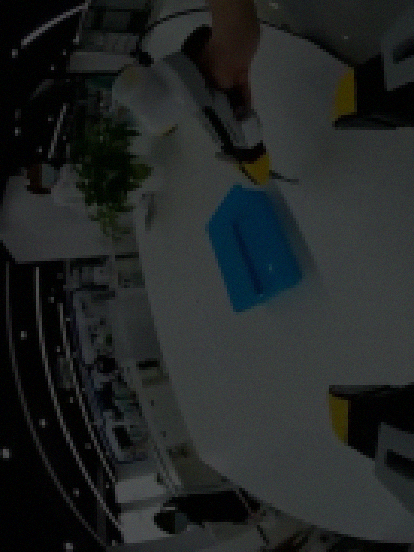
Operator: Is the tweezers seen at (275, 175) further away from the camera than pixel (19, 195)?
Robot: No
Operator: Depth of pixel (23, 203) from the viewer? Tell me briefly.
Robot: 2.255 m or so.
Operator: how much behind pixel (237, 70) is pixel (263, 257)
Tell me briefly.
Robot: Roughly 0.207 m.
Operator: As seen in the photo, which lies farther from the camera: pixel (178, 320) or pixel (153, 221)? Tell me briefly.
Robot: Pixel (153, 221) is the farther one.
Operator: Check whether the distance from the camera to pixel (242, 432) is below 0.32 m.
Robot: No
